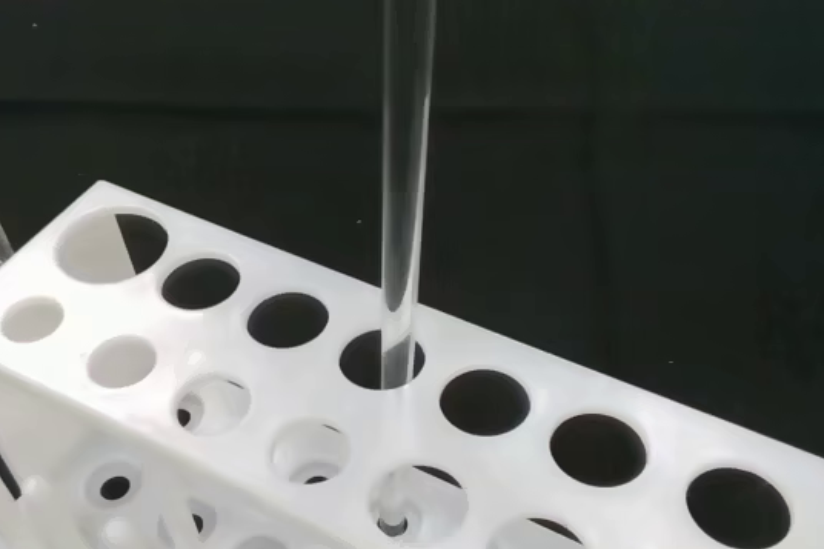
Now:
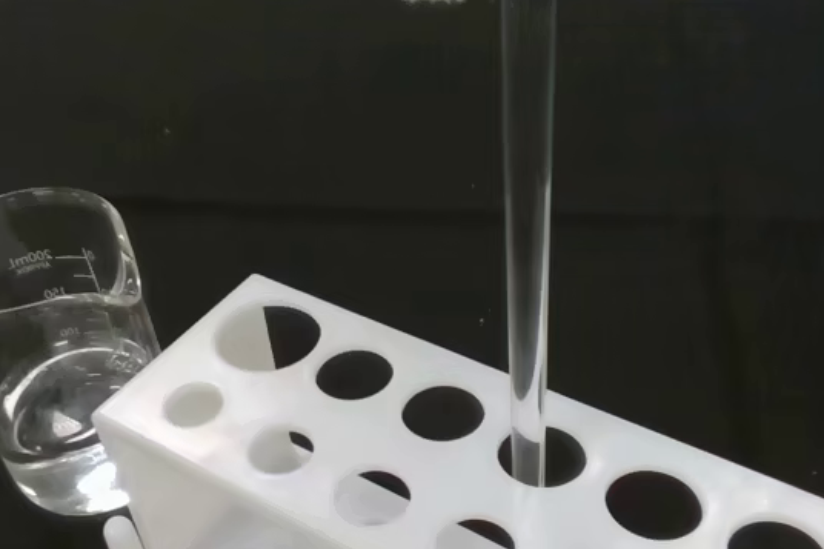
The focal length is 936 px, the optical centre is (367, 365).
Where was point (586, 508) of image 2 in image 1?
[418, 407]
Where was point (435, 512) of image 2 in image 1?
[275, 418]
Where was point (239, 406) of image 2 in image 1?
[79, 320]
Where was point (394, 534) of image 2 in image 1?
[232, 442]
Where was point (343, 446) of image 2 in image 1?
[185, 357]
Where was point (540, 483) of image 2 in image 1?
[378, 386]
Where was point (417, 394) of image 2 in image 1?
[264, 301]
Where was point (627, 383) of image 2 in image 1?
[500, 282]
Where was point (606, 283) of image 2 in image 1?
[484, 182]
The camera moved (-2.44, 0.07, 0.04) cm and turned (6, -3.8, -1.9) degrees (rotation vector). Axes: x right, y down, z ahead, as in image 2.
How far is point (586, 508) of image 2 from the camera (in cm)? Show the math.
Same point in image 1: (418, 407)
Lens distortion: small
Corrected for the turn = (418, 407) rotated by (-6, 3.8, 1.9) degrees = (478, 509)
Disparity in x = 478 - 586 = -108 px
Pixels from centre = 478 - 367 = 111 px
Depth = (focal length × move right - pixels from centre × move ahead) / disparity = (936 × (-2.44) - 111 × 0.04) / (-108) = (-2283.84 - 4.44) / (-108) = -2288.28 / (-108) = 21.2 cm
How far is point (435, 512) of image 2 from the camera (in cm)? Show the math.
Same point in image 1: (275, 418)
Lens distortion: small
Corrected for the turn = (275, 418) rotated by (-6, 3.8, 1.9) degrees = (333, 515)
Disparity in x = 333 - 435 = -102 px
Pixels from centre = 333 - 367 = -34 px
Depth = (focal length × move right - pixels from centre × move ahead) / disparity = (936 × (-2.44) - (-34) × 0.04) / (-102) = (-2283.84 - (-1.36)) / (-102) = -2282.48 / (-102) = 22.4 cm
